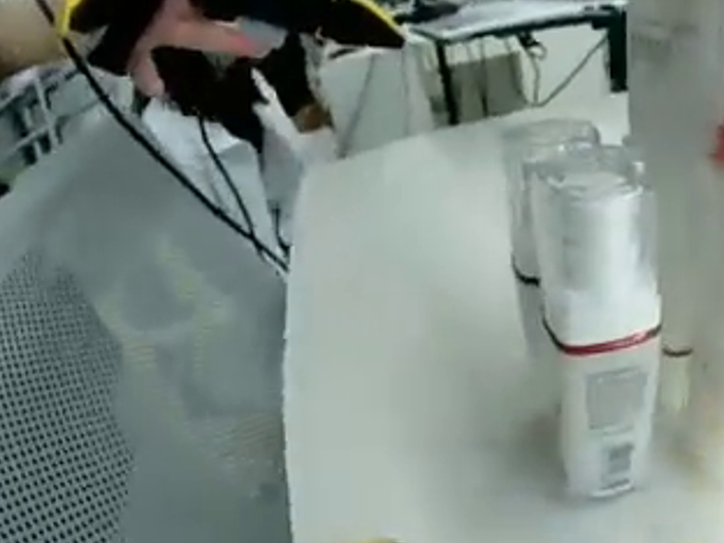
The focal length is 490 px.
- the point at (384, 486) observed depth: 19.0cm
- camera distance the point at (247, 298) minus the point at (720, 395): 22.4cm
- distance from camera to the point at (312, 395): 25.2cm
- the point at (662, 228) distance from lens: 13.6cm
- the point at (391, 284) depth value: 31.9cm
